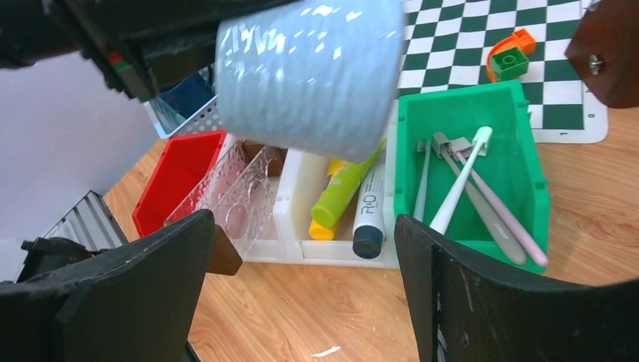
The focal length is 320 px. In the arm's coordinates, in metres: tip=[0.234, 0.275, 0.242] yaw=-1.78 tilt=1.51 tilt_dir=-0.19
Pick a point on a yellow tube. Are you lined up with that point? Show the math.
Yellow tube: at (320, 233)
Where the gripper would land if it went straight down: (399, 321)
Gap right in the image ~ -0.063 m
Gap up in the image ~ 0.086 m
Image right, in the arm's axes = (cos(yaw), sin(yaw)) = (cos(-1.78), sin(-1.78)) = (-0.208, -0.978)
Image up, in the arm's axes = (-sin(yaw), cos(yaw)) = (0.978, -0.208)
Move = gap right * image right + gap up * image up = -0.063 * (-0.208, -0.978) + 0.086 * (0.978, -0.208) = (0.097, 0.044) m
New position = tip + move = (0.234, 0.275) + (0.097, 0.044) = (0.331, 0.319) m
Length of the move = sqrt(0.097**2 + 0.044**2) = 0.107 m
Lined up (within 0.02 m)? 0.107 >= 0.02, so no
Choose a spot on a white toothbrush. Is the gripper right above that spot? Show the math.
White toothbrush: at (442, 218)
Where the gripper would land if it went straight down: (399, 321)
Gap right in the image ~ 0.062 m
Gap up in the image ~ 0.075 m
Image right, in the arm's axes = (cos(yaw), sin(yaw)) = (cos(-1.78), sin(-1.78)) = (-0.208, -0.978)
Image up, in the arm's axes = (-sin(yaw), cos(yaw)) = (0.978, -0.208)
Move = gap right * image right + gap up * image up = 0.062 * (-0.208, -0.978) + 0.075 * (0.978, -0.208) = (0.060, -0.076) m
New position = tip + move = (0.234, 0.275) + (0.060, -0.076) = (0.294, 0.199) m
Length of the move = sqrt(0.060**2 + (-0.076)**2) = 0.097 m
Lined up (within 0.02 m)? 0.097 >= 0.02, so no
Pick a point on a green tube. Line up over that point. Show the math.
Green tube: at (336, 196)
Where the gripper would land if it went straight down: (399, 321)
Gap right in the image ~ -0.035 m
Gap up in the image ~ 0.110 m
Image right, in the arm's axes = (cos(yaw), sin(yaw)) = (cos(-1.78), sin(-1.78)) = (-0.208, -0.978)
Image up, in the arm's axes = (-sin(yaw), cos(yaw)) = (0.978, -0.208)
Move = gap right * image right + gap up * image up = -0.035 * (-0.208, -0.978) + 0.110 * (0.978, -0.208) = (0.115, 0.011) m
New position = tip + move = (0.234, 0.275) + (0.115, 0.011) = (0.349, 0.286) m
Length of the move = sqrt(0.115**2 + 0.011**2) = 0.116 m
Already lined up (within 0.02 m)? 0.116 >= 0.02, so no
